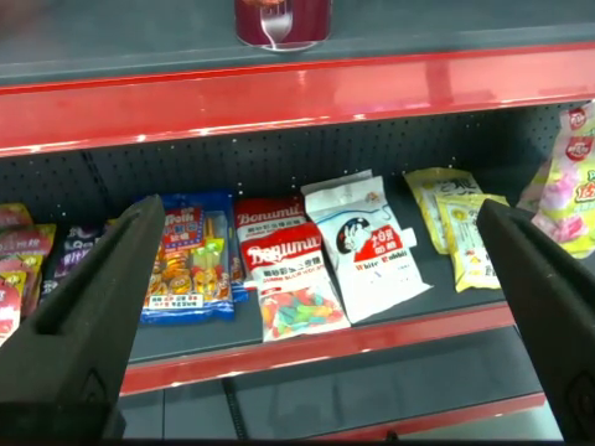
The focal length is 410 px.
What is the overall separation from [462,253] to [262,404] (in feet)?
1.774

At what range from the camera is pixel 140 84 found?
0.798ft

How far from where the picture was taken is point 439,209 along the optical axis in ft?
2.324

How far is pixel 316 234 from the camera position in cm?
63.6

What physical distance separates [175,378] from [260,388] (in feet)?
1.241

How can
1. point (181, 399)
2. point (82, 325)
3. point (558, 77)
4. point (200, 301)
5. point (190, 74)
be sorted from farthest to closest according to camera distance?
1. point (181, 399)
2. point (200, 301)
3. point (558, 77)
4. point (190, 74)
5. point (82, 325)

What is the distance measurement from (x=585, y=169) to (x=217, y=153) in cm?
56.4

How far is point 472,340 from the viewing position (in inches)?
38.50

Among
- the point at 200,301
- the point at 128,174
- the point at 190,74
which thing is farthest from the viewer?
the point at 128,174

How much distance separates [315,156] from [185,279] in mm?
309

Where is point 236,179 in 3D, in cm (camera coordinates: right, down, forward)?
(-11.1, -7.6, 71.4)

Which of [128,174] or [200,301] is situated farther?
[128,174]

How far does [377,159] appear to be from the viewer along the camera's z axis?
0.750 meters

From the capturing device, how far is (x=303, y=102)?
264mm

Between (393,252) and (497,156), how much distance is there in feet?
1.147

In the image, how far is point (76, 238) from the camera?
661 millimetres

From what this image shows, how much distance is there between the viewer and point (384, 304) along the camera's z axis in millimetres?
603

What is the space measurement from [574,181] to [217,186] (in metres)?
0.566

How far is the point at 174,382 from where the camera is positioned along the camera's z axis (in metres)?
0.556

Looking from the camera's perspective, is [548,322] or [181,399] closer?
[548,322]

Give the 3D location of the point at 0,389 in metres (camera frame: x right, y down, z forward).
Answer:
(-0.054, 0.030, 0.071)

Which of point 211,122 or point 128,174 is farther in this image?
point 128,174

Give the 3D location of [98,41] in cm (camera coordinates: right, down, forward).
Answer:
(-13.6, -12.3, 27.2)
